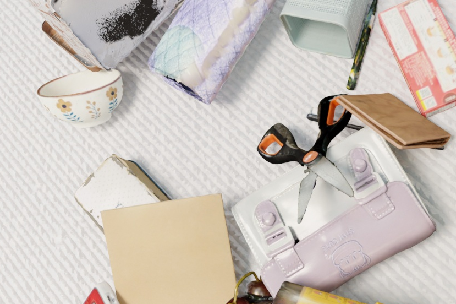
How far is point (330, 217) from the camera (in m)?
0.540
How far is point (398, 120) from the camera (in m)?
0.575
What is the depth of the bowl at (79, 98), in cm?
72.3
